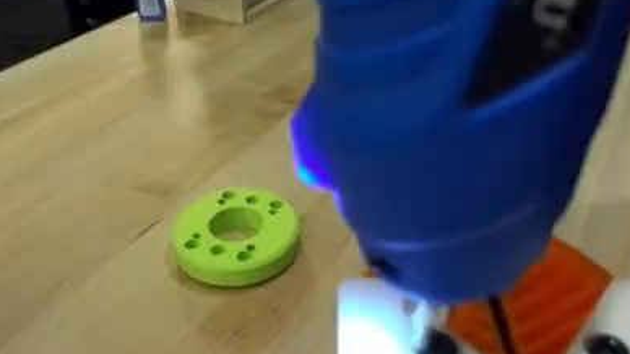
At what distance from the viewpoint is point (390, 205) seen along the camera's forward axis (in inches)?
4.17

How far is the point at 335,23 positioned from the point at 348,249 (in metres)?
0.336

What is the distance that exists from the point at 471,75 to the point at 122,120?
52.3cm

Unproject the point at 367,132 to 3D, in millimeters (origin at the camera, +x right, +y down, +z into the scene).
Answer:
(9, -7, 100)

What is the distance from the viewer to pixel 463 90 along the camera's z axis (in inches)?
3.59

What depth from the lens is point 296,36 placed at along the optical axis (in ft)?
2.427

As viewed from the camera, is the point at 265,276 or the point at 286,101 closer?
the point at 265,276

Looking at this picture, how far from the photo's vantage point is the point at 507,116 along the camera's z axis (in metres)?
0.093

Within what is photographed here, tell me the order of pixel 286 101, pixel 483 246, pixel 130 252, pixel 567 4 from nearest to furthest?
pixel 567 4 → pixel 483 246 → pixel 130 252 → pixel 286 101

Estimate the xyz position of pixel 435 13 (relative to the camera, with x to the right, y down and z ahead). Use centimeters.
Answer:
(1.8, -2.4, 8.8)

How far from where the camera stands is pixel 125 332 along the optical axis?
1.194 feet

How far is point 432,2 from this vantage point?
3.45 inches

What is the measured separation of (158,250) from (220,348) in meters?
0.102

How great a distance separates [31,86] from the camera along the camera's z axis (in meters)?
0.627

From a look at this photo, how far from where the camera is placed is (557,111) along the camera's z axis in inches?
3.71

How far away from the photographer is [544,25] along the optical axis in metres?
0.088

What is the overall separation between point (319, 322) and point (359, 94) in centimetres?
29.0

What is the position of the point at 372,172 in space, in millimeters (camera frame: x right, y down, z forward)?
(10, -1, 103)

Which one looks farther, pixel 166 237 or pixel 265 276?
pixel 166 237

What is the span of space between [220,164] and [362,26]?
42.6 centimetres

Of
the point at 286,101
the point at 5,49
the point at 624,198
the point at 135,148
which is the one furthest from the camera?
the point at 5,49

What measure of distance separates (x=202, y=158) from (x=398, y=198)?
432 mm

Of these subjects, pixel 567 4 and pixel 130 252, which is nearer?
pixel 567 4
